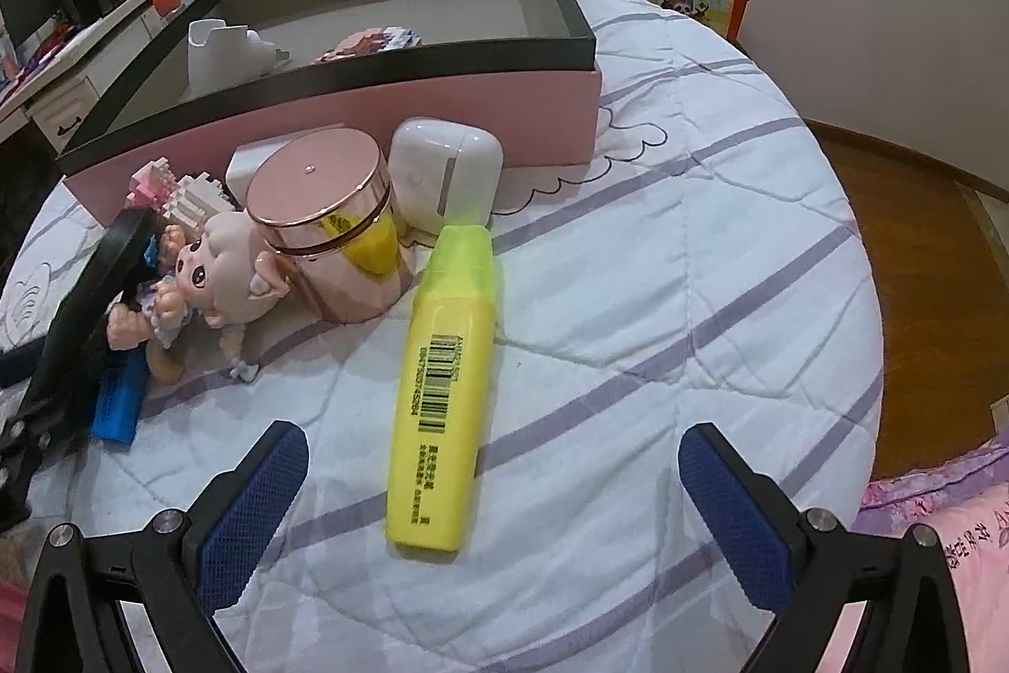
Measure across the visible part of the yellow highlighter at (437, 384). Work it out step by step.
Real size ≈ 2.4 cm
Endpoints: (401, 379), (486, 392)
Size in the image = √((486 - 401)² + (392 - 379)²) = 86 px
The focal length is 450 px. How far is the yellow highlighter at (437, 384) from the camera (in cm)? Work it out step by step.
Depth = focal length × real size / size in the image = 450 × 2.4 / 86 = 12.6 cm
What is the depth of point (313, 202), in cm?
11.5
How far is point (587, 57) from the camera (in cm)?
14.0
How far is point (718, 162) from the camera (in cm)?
17.8
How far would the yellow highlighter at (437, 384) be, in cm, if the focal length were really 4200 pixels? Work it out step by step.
Depth = focal length × real size / size in the image = 4200 × 2.4 / 86 = 117.2 cm
